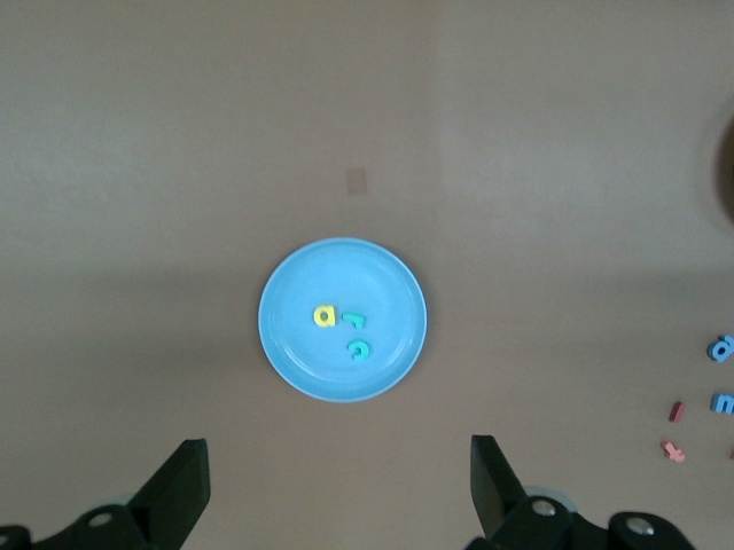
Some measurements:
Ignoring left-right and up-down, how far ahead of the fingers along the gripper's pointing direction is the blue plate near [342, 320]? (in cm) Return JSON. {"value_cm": 38.0}
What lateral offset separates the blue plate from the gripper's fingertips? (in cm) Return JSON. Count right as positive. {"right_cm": -2.5}
